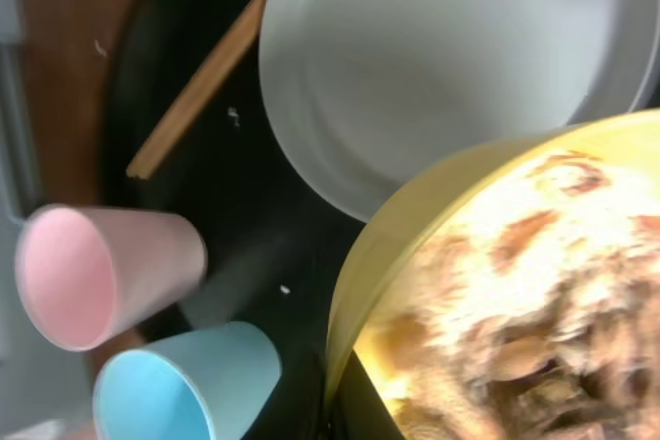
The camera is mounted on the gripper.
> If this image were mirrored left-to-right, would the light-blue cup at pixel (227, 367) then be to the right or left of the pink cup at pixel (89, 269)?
Left.
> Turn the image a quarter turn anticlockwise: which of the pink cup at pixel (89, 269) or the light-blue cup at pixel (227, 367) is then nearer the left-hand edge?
The pink cup.
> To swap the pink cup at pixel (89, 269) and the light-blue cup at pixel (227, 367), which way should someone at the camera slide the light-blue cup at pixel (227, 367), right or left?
Left.
